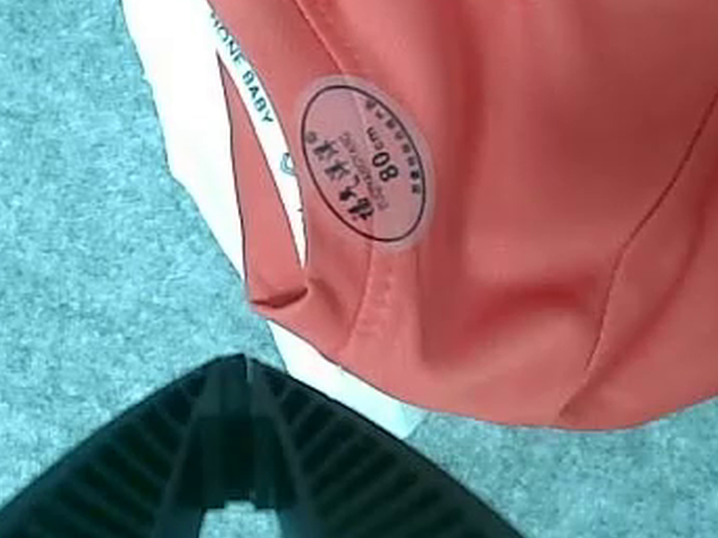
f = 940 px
The maximum extent of the round sticker is roughly 3.3 cm.
A grasp on the round sticker requires a jaw opening of about 2.2 cm.
The camera sees the round sticker at a depth of 18.7 cm.
